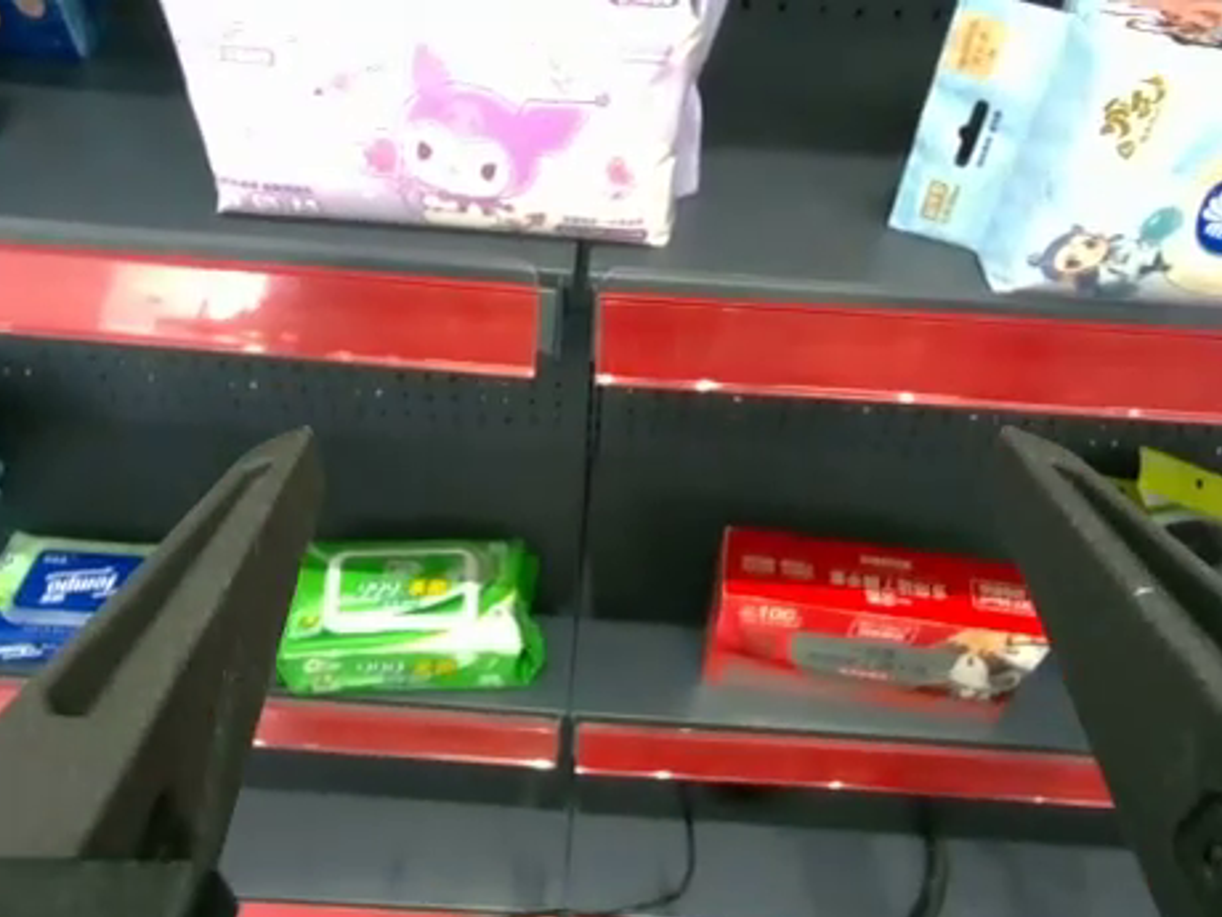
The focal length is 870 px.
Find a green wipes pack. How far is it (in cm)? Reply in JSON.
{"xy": [410, 612], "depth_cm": 62.4}
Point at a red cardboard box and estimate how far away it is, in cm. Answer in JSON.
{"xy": [840, 610], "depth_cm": 60.6}
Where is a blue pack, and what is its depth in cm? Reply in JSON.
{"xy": [1164, 158], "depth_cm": 32.1}
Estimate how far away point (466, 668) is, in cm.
63.1
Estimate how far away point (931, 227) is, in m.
0.396
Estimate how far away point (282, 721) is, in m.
0.624
